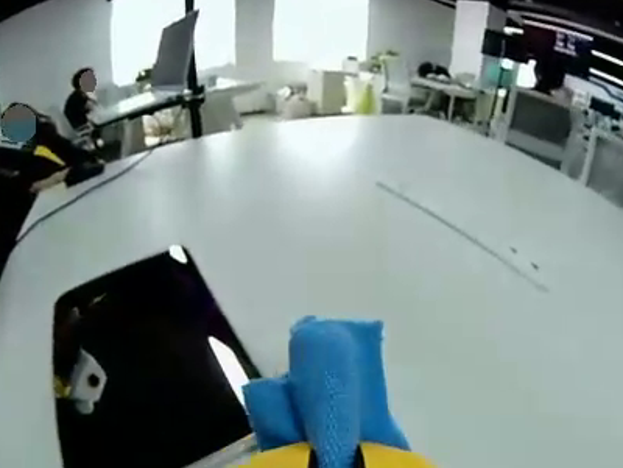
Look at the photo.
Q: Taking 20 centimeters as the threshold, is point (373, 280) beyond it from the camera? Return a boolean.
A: true
